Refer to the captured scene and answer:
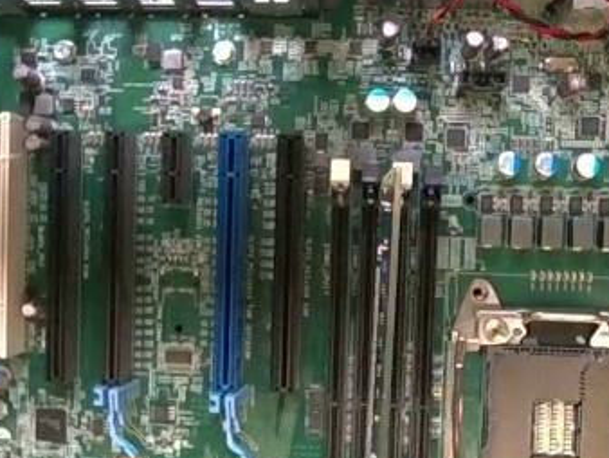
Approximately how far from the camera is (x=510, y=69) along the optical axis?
25.0 cm

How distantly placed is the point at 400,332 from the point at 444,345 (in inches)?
0.65

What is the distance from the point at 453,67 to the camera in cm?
25.2

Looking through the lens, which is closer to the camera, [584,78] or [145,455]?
[584,78]

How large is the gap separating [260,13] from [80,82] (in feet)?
0.23

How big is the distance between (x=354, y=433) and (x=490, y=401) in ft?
0.16

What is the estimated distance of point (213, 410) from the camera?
0.24 metres

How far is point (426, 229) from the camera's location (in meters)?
0.25

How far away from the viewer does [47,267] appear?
0.25m

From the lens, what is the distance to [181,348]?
0.26 meters

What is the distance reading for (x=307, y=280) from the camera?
0.25 m

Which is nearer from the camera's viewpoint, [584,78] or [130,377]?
[584,78]

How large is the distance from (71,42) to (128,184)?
0.06 m

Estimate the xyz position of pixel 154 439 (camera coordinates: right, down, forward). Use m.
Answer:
(-0.055, 0.078, 0.259)

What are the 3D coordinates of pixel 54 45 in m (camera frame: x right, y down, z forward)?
(-0.091, -0.066, 0.262)

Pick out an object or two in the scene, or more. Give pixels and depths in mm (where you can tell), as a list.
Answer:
- ram [388,365]
- motherboard [177,347]: 258 mm
- empty processor socket [555,426]: 245 mm

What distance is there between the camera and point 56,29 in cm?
26.4
